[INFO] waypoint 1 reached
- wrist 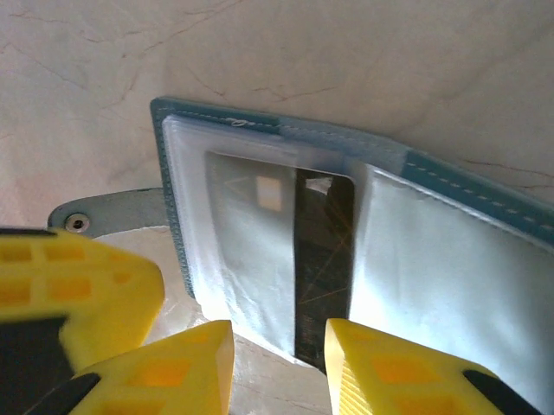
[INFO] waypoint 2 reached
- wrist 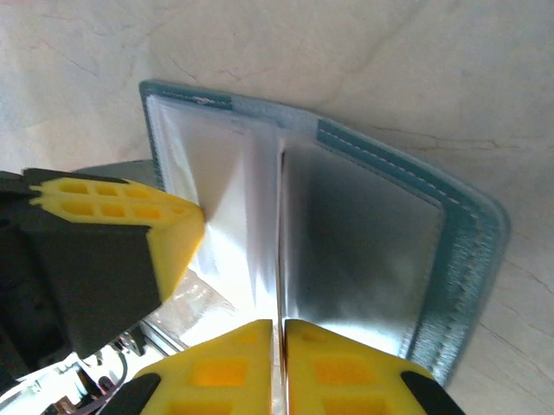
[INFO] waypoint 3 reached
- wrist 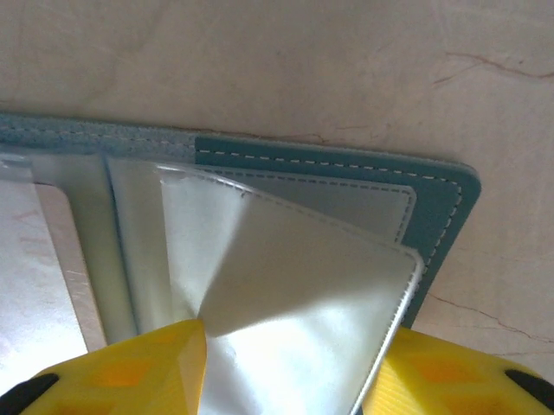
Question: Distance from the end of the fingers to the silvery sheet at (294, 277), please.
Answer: 2.6 cm

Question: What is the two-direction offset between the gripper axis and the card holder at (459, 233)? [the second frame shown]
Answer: 5.0 cm to the right / 2.5 cm up

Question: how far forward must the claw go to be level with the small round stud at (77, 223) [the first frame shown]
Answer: 6.3 cm

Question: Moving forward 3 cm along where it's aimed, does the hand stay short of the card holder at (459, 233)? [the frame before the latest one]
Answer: nope

